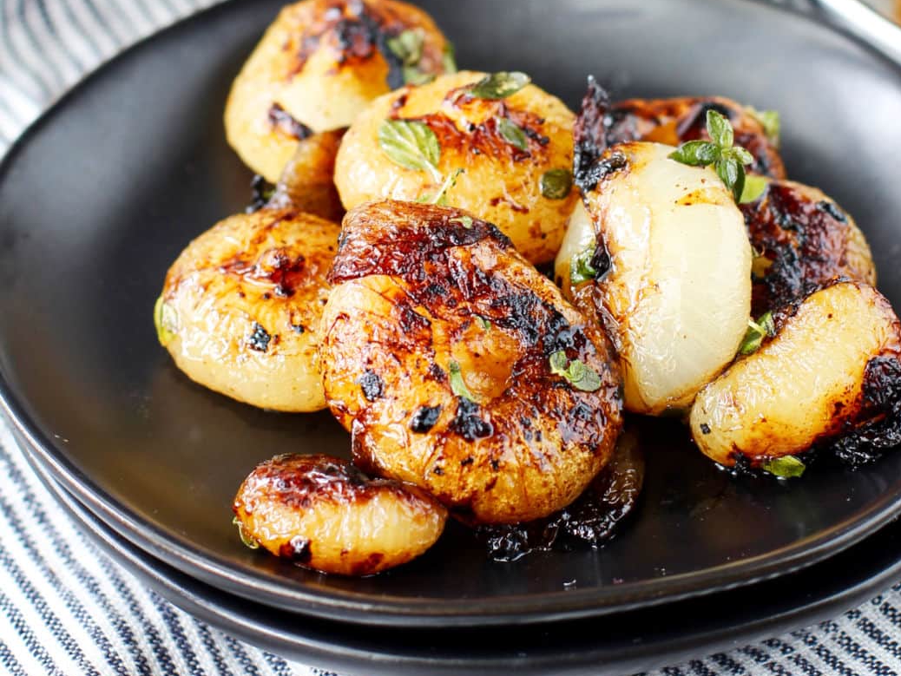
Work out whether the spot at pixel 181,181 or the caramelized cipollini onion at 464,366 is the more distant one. the spot at pixel 181,181
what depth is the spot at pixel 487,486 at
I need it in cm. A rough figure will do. 28 centimeters
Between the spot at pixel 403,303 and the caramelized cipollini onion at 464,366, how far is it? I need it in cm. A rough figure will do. 1 centimeter
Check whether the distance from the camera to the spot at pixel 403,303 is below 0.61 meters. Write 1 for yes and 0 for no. 1
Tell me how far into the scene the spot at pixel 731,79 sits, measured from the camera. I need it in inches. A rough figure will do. 14 inches
